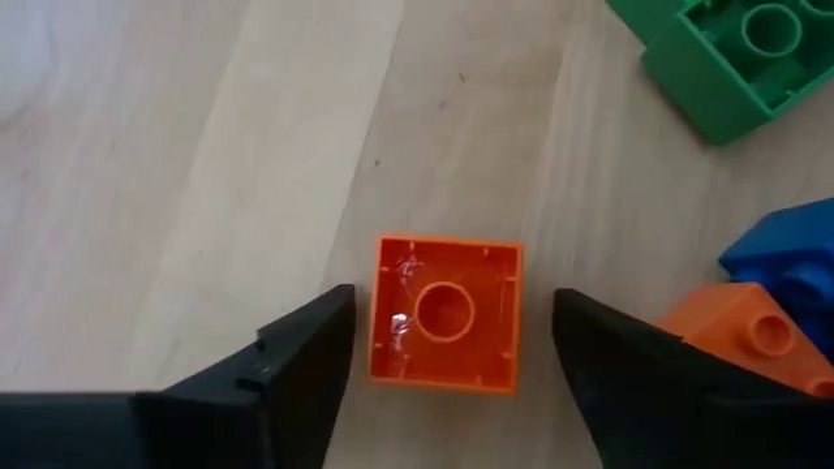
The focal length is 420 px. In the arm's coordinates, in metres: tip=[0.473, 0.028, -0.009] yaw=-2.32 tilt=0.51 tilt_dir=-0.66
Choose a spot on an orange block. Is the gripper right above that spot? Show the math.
Orange block: at (447, 314)
Spot straight below the gripper: (459, 311)
Offset right in the picture ≈ -0.003 m
Offset up in the picture ≈ 0.000 m
Picture right, in the arm's axes = (cos(yaw), sin(yaw)) = (cos(-2.32), sin(-2.32)) = (-0.681, -0.732)
Picture up, in the arm's axes = (-sin(yaw), cos(yaw)) = (0.732, -0.681)
Move = offset right * picture right + offset up * picture up = -0.003 * (-0.681, -0.732) + 0.000 * (0.732, -0.681) = (0.002, 0.002) m
Target = tip + move = (0.473, 0.028) + (0.002, 0.002) = (0.475, 0.030) m
Distance to move = sqrt(0.002^2 + 0.002^2) = 0.003 m
Lined up (within 0.02 m)? 0.003 < 0.02, so yes
